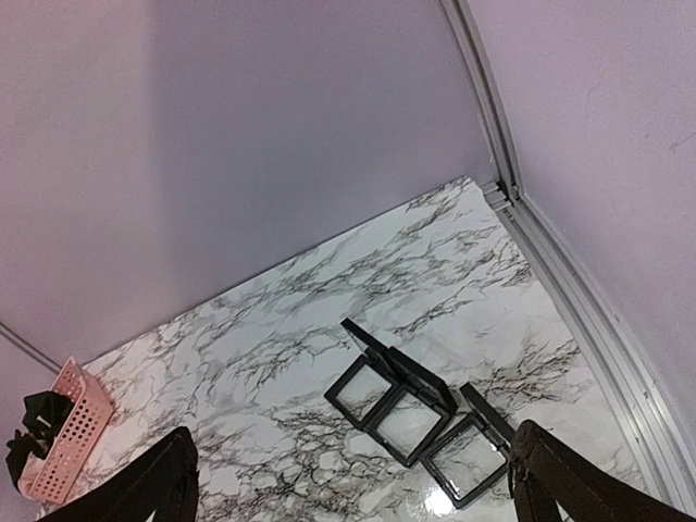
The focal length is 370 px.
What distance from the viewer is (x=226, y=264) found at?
644mm

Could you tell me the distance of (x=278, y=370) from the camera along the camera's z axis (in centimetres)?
49.1

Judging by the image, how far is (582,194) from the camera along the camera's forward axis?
34.6 centimetres

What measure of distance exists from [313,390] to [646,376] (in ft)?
1.292

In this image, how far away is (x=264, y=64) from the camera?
430mm

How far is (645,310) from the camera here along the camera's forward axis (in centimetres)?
28.6

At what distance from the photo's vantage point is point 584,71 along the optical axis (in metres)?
0.229

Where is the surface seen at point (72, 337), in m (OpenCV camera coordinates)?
(-0.695, 0.196, 0.737)

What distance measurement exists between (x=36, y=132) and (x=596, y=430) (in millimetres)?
819

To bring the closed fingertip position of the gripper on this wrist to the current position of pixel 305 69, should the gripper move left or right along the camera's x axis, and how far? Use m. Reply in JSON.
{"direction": "left", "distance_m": 0.060}

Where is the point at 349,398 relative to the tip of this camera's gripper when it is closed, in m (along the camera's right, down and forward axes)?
(-0.001, 0.108, 0.316)

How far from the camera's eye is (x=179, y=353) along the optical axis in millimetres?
628

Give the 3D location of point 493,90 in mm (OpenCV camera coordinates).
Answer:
(199, -234, 453)

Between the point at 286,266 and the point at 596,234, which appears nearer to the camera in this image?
the point at 596,234

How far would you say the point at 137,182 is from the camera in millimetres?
513

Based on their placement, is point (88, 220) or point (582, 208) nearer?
point (582, 208)

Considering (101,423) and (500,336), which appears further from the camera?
(101,423)

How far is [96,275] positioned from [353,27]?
2.112 feet

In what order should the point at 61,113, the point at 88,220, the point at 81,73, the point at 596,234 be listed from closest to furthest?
the point at 596,234 → the point at 81,73 → the point at 61,113 → the point at 88,220

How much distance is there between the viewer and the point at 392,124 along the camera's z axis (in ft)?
1.667

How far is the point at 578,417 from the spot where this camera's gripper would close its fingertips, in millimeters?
294

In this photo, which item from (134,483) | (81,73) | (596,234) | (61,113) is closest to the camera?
(134,483)

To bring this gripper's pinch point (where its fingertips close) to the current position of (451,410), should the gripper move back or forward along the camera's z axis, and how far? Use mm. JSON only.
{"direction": "forward", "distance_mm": 238}

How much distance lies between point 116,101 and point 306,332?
433 mm

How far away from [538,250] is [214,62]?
499mm

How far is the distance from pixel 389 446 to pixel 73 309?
2.453 feet

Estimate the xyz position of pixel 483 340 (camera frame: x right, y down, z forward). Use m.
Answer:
(0.146, 0.089, 0.382)
